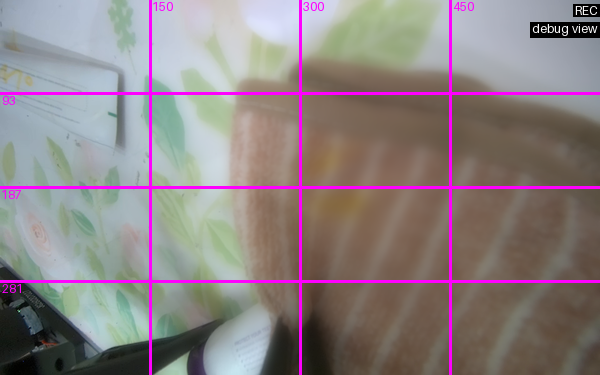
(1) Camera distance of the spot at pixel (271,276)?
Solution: 9cm
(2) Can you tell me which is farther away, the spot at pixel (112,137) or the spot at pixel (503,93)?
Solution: the spot at pixel (112,137)
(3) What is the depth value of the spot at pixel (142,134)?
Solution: 14cm
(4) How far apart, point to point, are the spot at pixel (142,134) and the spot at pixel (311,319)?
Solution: 15cm
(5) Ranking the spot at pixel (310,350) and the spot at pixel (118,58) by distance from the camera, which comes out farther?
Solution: the spot at pixel (118,58)
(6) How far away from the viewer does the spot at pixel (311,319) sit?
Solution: 8cm
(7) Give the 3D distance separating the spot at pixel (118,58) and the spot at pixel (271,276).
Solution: 16cm
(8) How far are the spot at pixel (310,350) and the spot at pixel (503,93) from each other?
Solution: 10cm
